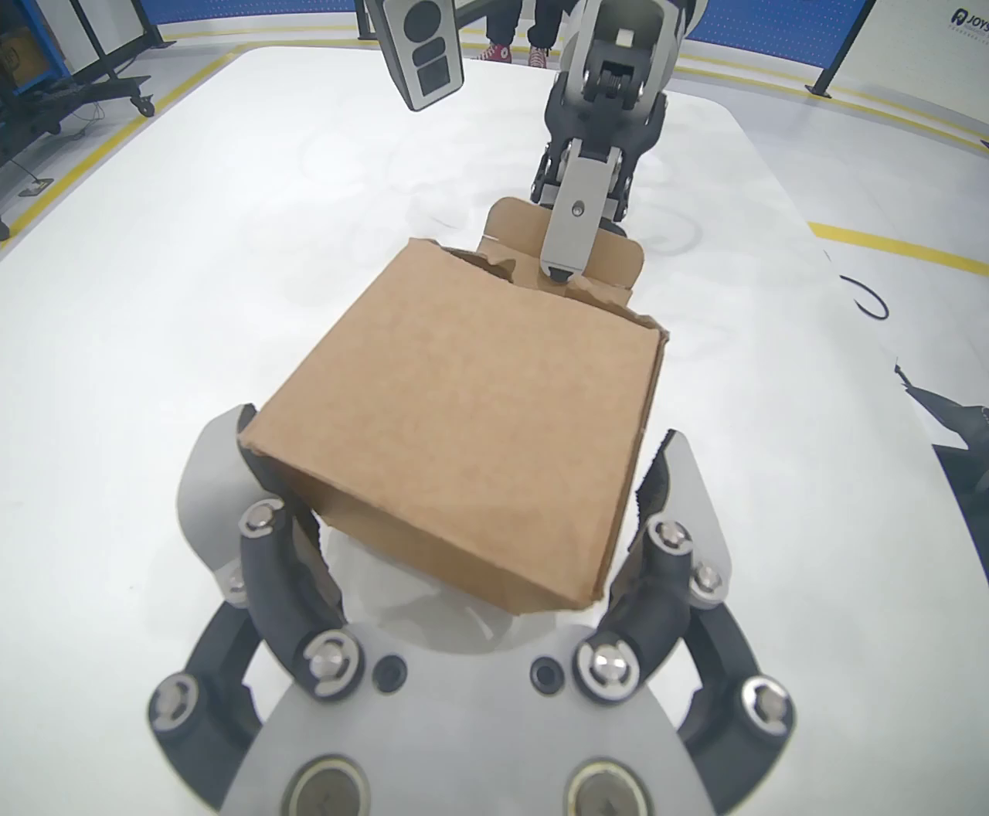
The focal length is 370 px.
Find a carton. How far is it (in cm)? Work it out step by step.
Pixel: (465, 417)
Opposite edges: (340, 319), (636, 457)
Size in pixels = √((636 − 340)² + (457 − 319)²) = 327 px
Physical size ≈ 8.7 cm
Distance from the camera = focal length × physical size / size in pixels = 370 × 8.7 / 327 = 9.8 cm
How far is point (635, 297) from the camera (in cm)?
23.3
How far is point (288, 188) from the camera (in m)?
0.270
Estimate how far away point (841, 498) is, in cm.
17.0
